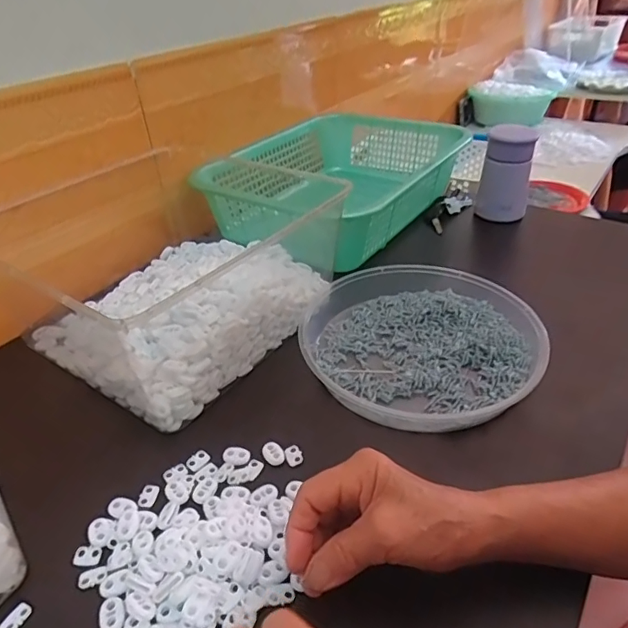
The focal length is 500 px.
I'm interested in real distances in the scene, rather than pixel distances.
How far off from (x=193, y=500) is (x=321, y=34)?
88.7 cm

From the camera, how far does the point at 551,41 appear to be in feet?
7.180

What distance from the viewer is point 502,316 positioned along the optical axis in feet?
1.746

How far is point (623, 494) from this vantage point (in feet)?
1.037

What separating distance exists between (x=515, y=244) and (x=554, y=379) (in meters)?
0.389

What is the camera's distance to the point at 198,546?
342 millimetres

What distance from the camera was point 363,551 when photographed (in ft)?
0.933

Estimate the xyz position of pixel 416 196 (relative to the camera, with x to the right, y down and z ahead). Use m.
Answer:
(0.162, -0.186, 0.784)

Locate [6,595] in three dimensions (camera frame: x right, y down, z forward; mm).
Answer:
(-205, 188, 332)

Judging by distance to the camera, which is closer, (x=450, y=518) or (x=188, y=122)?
(x=450, y=518)

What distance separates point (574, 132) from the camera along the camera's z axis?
1.387 metres

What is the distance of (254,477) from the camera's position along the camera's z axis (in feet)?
1.318

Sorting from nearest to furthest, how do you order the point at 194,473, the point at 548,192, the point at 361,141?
the point at 194,473 < the point at 361,141 < the point at 548,192

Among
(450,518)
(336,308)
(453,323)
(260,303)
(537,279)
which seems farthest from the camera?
(537,279)

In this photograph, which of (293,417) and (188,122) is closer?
(293,417)

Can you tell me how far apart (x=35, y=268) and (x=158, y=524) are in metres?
0.455

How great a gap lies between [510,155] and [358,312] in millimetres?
337

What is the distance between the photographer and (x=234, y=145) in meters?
0.914

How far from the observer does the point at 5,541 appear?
13.23 inches

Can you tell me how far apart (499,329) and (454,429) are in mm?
144

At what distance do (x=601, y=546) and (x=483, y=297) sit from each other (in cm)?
30.1

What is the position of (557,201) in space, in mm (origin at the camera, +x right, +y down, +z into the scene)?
(528, -243, 1076)
